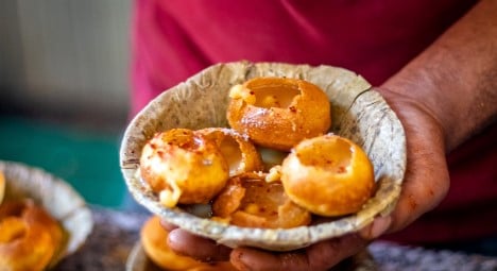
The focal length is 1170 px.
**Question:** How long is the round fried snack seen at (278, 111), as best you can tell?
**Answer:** 0.049 m

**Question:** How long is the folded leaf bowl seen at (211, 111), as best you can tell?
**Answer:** 0.136 m

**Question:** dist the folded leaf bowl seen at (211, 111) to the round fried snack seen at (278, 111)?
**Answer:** 0.055 m

